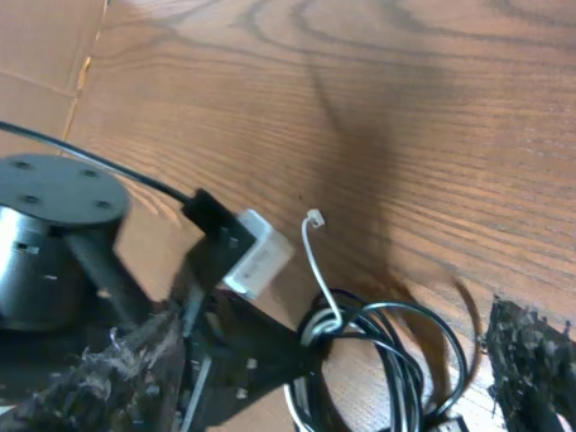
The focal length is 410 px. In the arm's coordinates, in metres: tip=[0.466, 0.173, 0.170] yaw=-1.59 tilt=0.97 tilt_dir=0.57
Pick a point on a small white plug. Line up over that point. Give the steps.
Small white plug: pixel (316, 217)
Spot straight below the gripper: (526, 347)
Gap right in the picture: about -0.148 m
Gap up in the picture: about 0.098 m
Picture right, in the arm's axes = (cos(yaw), sin(yaw)) = (cos(-1.59), sin(-1.59)) = (-0.019, -1.000)
Picture up, in the arm's axes = (-sin(yaw), cos(yaw)) = (1.000, -0.019)
Move = gap right * picture right + gap up * picture up = -0.148 * (-0.019, -1.000) + 0.098 * (1.000, -0.019) = (0.101, 0.146) m
New position = tip + move = (0.466, 0.173) + (0.101, 0.146) = (0.567, 0.319) m
Distance to move = sqrt(0.101^2 + 0.146^2) = 0.178 m
Lined up already (within 0.02 m)? 0.178 >= 0.02, so no
